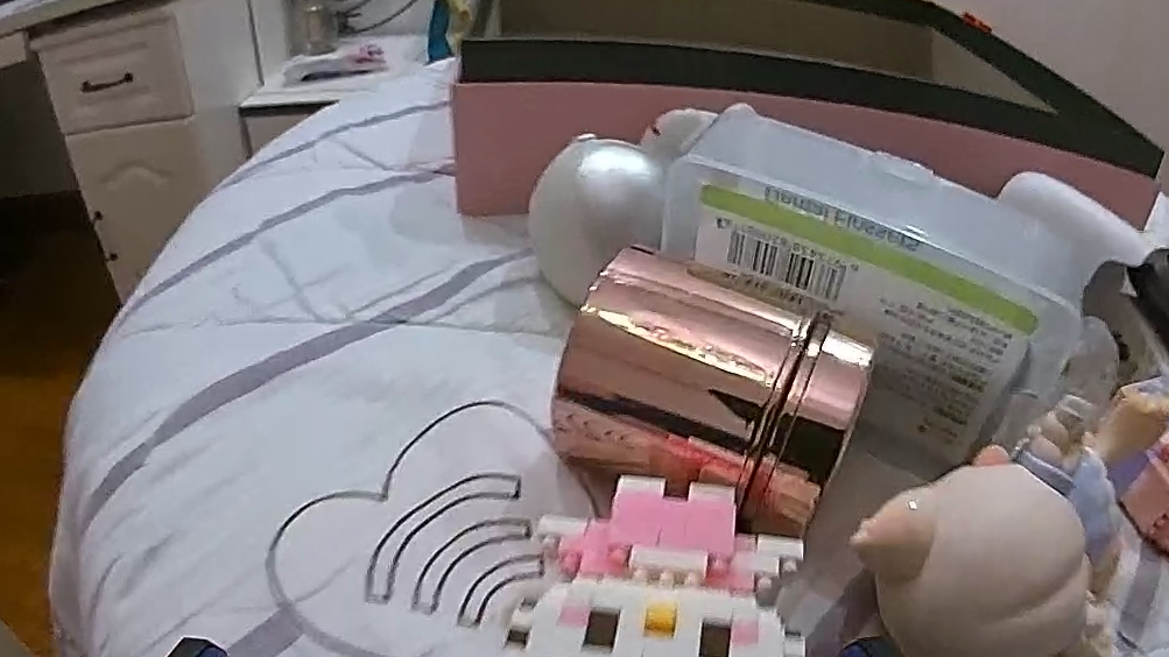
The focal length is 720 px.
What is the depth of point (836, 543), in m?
0.131
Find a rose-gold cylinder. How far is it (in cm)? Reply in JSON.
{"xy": [683, 378], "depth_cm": 11.7}
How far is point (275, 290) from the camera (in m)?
0.189
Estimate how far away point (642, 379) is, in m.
0.120
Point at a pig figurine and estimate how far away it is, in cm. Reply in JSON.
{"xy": [974, 556], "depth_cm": 9.5}
